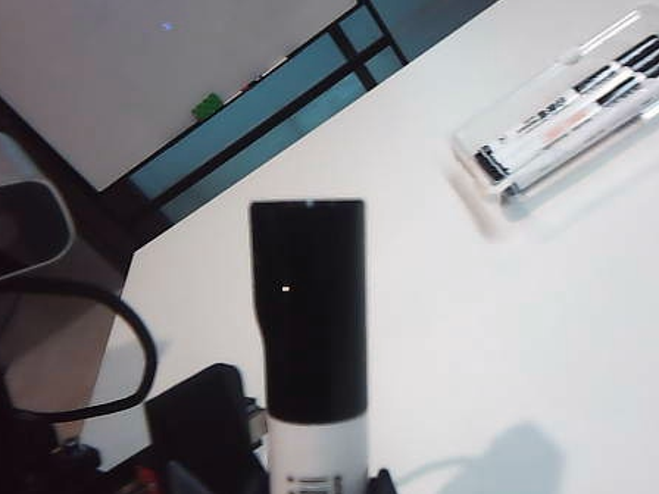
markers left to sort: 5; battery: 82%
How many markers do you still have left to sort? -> 5 markers
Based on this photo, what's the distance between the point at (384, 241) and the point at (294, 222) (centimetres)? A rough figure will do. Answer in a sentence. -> It comes to 40 centimetres.
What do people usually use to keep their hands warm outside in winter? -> Gloves or mittens
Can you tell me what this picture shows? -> It shows a black-capped white marker held up close to the camera above a white table, with a clear case of more markers nearby.
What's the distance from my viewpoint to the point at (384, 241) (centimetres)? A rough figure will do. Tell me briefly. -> Roughly 49 centimetres from the viewpoint.
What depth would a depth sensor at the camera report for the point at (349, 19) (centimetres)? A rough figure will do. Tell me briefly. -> About 263 centimetres from the camera.
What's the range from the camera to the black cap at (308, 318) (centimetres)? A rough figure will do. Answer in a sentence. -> I'd estimate 9 centimetres.
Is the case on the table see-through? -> Yes, it's clear.
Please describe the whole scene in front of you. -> A white marker with a black cap stands out in the foreground, over a white tabletop. A clear plastic case holding more pens or markers lies toward the upper right. In the background there is a whiteboard with a green object on its lower edge, and a black cable curves along the left side.
